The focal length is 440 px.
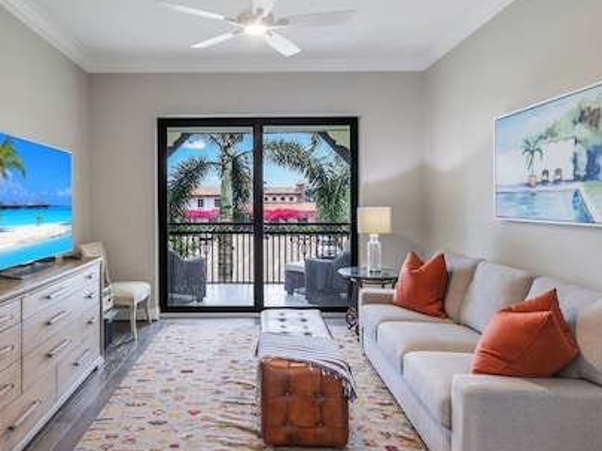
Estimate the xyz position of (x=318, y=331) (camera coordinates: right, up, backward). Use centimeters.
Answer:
(11, -75, -321)

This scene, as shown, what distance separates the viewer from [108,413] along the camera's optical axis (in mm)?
2768

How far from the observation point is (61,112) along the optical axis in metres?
4.02

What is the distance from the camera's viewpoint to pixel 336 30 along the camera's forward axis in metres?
4.11

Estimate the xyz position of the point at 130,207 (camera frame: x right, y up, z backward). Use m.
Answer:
(-1.96, 0.21, -4.86)

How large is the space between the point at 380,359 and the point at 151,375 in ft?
5.75

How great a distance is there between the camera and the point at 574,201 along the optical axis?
2.78m

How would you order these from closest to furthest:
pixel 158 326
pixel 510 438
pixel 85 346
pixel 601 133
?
pixel 510 438 < pixel 601 133 < pixel 85 346 < pixel 158 326

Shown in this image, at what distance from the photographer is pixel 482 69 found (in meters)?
3.89

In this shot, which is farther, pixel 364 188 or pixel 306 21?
pixel 364 188

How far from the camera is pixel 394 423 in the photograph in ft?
9.26

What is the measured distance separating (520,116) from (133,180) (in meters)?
3.81

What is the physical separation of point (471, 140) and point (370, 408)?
247cm

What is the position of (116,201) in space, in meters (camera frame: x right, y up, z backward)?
(-2.12, 0.27, -4.84)

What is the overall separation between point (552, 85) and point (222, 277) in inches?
146

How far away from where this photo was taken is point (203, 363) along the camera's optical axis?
364 centimetres

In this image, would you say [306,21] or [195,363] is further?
[195,363]

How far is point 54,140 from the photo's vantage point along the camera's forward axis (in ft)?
12.6

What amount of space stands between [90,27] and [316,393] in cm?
358

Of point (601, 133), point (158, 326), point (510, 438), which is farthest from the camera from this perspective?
point (158, 326)

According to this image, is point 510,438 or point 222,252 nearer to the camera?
point 510,438

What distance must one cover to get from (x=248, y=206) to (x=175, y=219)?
2.89 ft

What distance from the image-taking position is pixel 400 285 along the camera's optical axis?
12.4ft
